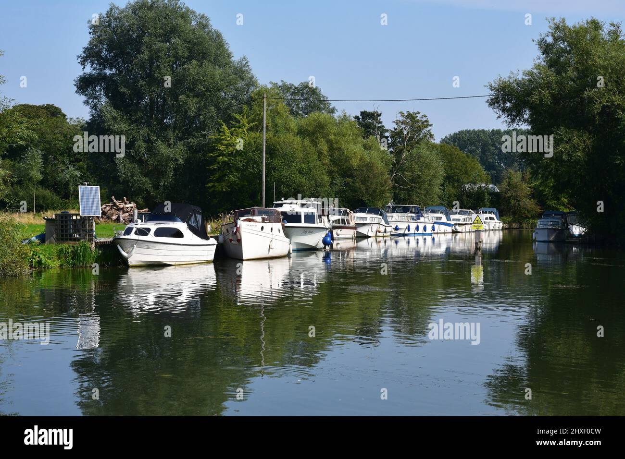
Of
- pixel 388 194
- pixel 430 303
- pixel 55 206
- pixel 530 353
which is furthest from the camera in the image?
pixel 388 194

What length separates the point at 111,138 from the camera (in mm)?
54312

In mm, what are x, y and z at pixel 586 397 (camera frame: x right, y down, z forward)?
(4279, 2629, 10258)

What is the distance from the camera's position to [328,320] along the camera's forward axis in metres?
17.0

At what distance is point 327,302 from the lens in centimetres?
2017

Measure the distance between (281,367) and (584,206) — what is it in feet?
125

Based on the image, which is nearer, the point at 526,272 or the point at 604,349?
the point at 604,349

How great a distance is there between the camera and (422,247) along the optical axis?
4853cm

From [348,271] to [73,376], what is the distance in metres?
18.8

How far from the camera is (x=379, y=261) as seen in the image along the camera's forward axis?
34750mm

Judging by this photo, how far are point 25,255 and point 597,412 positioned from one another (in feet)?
75.1

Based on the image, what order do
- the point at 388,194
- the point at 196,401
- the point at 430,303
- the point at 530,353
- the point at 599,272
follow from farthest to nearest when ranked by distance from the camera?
the point at 388,194, the point at 599,272, the point at 430,303, the point at 530,353, the point at 196,401

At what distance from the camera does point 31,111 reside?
3051 inches

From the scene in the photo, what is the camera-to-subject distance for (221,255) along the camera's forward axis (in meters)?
36.9

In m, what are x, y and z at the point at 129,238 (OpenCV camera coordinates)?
(-8.13, 0.42, 29.14)

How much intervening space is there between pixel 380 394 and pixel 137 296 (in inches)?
484

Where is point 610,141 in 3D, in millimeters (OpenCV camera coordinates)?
(18854, -5585, 41625)

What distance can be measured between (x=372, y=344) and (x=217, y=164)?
41458 millimetres

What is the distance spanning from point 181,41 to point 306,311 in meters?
42.0

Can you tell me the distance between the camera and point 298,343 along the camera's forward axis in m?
14.2

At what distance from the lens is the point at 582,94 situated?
4150 centimetres

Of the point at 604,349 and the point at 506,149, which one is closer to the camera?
the point at 604,349

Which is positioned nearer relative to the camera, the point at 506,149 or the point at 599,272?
the point at 599,272
